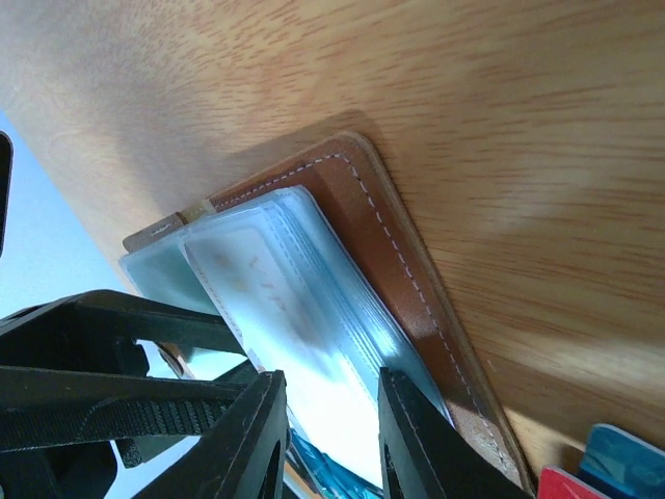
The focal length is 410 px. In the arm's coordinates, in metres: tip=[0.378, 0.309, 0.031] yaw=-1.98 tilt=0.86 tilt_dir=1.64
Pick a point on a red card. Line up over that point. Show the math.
Red card: pixel (559, 483)
Spot straight below the gripper: (352, 372)
Gap right in the image ~ 0.045 m
Gap up in the image ~ 0.007 m, ignoring height (the point only appears below the landing spot because of the viewpoint)
Image right, in the arm's axes = (cos(yaw), sin(yaw)) = (cos(-1.98), sin(-1.98)) = (-0.398, -0.917)
Image up, in the arm's axes = (-sin(yaw), cos(yaw)) = (0.917, -0.398)
Move = gap right * image right + gap up * image up = 0.045 * (-0.398, -0.917) + 0.007 * (0.917, -0.398) = (-0.011, -0.044) m
Goal = tip + move = (0.378, 0.309) + (-0.011, -0.044) = (0.367, 0.265) m
Distance to move = sqrt((-0.011)**2 + (-0.044)**2) = 0.045 m
Lined up to begin with (within 0.02 m)? 0.045 >= 0.02, so no
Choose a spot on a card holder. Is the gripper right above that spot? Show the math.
Card holder: pixel (343, 172)
Spot straight below the gripper: (352, 372)
Gap right in the image ~ -0.012 m
Gap up in the image ~ 0.048 m
Image right, in the arm's axes = (cos(yaw), sin(yaw)) = (cos(-1.98), sin(-1.98)) = (-0.398, -0.917)
Image up, in the arm's axes = (-sin(yaw), cos(yaw)) = (0.917, -0.398)
Move = gap right * image right + gap up * image up = -0.012 * (-0.398, -0.917) + 0.048 * (0.917, -0.398) = (0.049, -0.008) m
Goal = tip + move = (0.378, 0.309) + (0.049, -0.008) = (0.427, 0.301) m
Distance to move = sqrt(0.049**2 + (-0.008)**2) = 0.050 m
Lined up (within 0.02 m)? 0.050 >= 0.02, so no
